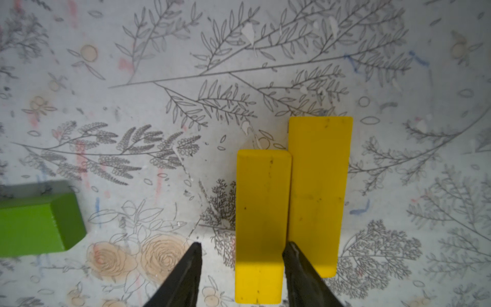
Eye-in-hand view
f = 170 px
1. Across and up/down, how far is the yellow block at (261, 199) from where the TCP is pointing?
Shift 1.0 cm right and 2.4 cm up.
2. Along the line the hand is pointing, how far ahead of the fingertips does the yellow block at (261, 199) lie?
Around 1.3 cm to go.
